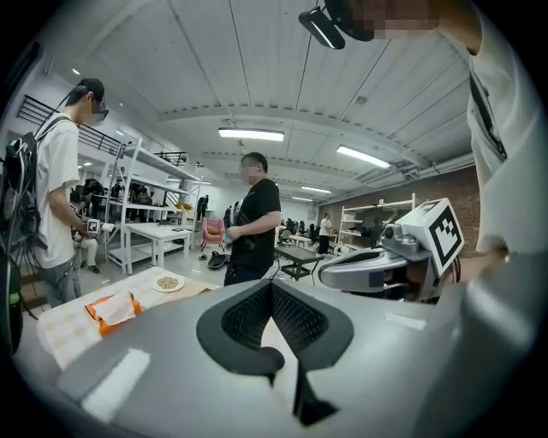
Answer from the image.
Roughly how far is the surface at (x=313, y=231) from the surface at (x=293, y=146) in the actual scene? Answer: 9.1 feet.
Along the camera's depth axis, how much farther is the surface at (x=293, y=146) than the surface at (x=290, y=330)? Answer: 9.2 feet.
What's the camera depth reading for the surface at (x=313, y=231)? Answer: 14.1 feet.
